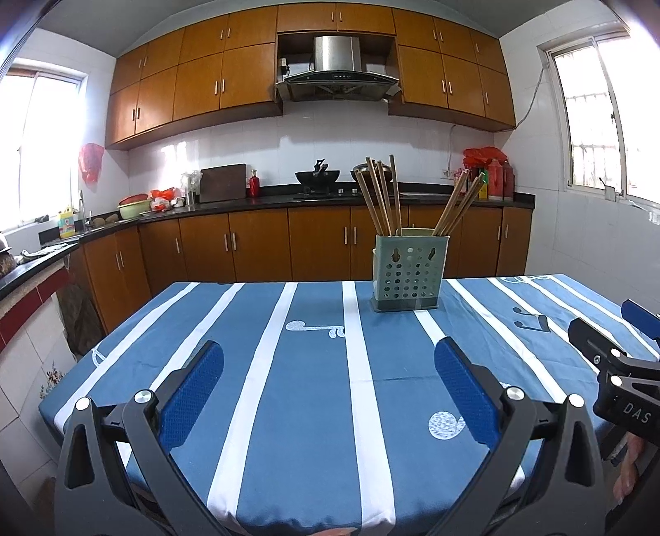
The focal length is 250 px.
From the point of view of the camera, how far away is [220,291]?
0.545m

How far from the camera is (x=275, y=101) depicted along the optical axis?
4.800 feet

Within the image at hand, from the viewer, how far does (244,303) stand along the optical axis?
0.491m

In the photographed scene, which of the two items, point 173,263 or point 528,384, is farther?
point 173,263

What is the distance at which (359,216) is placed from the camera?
1.515m

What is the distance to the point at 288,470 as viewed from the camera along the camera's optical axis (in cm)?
16.8

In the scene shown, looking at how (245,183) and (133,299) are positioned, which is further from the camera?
(245,183)

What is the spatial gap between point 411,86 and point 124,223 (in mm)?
2218

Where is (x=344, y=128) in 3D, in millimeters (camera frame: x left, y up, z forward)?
(-123, 1122, 1843)

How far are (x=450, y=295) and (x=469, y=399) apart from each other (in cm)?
47.5

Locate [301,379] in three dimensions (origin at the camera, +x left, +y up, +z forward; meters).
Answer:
(0.034, -0.137, 0.290)

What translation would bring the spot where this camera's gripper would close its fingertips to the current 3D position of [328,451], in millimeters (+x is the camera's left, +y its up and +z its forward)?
(0, -135, 60)

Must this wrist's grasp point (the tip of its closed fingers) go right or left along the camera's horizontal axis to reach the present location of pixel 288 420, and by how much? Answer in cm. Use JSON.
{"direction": "left", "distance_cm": 4.1}

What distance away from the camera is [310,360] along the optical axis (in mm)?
326

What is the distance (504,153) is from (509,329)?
2.267 meters

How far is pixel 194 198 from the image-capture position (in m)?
1.860

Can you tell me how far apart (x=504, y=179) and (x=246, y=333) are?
7.207 ft

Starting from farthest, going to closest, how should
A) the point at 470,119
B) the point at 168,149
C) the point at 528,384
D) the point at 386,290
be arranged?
the point at 168,149, the point at 470,119, the point at 386,290, the point at 528,384

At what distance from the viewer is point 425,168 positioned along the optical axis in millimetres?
1964

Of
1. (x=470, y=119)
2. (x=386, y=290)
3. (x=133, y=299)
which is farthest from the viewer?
(x=470, y=119)

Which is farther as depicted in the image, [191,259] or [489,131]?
[489,131]

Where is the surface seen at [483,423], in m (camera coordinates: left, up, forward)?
(-0.051, -0.052, 0.061)

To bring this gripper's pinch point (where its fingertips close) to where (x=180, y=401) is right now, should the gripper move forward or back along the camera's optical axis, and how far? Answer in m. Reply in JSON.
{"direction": "back", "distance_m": 0.060}

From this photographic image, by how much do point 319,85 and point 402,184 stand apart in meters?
1.053

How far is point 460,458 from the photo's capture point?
0.162m

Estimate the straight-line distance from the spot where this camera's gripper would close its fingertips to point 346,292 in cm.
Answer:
41.1

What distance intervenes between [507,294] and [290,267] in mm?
1288
